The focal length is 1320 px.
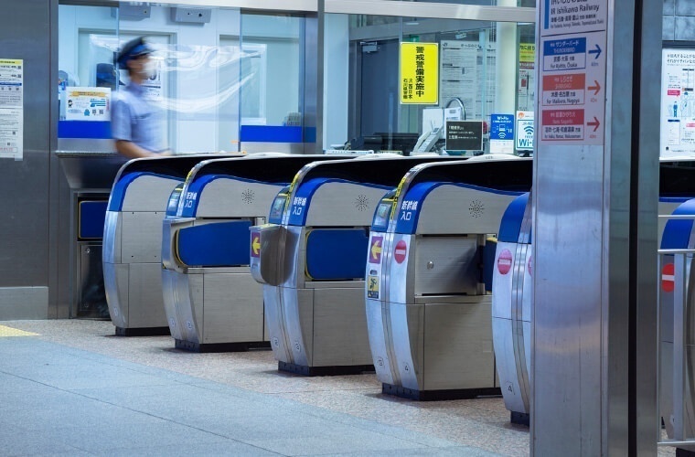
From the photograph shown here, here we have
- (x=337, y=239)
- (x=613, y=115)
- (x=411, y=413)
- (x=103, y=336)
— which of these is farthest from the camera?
(x=103, y=336)

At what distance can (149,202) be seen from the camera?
10602 millimetres

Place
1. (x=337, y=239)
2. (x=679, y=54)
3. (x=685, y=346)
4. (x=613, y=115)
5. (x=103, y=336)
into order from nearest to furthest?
(x=613, y=115), (x=685, y=346), (x=337, y=239), (x=103, y=336), (x=679, y=54)

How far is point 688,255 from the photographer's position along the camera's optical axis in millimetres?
5832

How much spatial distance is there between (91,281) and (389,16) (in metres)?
4.27

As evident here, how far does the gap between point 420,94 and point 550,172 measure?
10.1 meters

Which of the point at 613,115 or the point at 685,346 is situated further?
the point at 685,346

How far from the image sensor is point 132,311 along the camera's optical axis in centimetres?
1066

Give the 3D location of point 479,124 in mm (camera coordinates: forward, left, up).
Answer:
(14266, -1426, 1120)

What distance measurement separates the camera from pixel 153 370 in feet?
28.1

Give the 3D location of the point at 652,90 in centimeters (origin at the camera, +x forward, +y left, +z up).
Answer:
(460, -106, 48)

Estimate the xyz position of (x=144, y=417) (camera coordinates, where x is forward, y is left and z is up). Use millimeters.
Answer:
(6723, 1035, -960)

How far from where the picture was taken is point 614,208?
14.9ft

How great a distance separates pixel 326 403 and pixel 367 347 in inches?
49.7

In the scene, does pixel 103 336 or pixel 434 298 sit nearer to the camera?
pixel 434 298

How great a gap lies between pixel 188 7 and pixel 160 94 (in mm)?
877

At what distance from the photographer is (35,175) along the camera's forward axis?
11.7 m

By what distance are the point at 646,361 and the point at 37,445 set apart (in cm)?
282

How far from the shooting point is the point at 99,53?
475 inches

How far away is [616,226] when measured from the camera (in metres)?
4.54

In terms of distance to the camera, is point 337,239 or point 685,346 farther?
point 337,239

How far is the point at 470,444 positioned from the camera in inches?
245

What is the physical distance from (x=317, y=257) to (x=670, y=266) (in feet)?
10.1
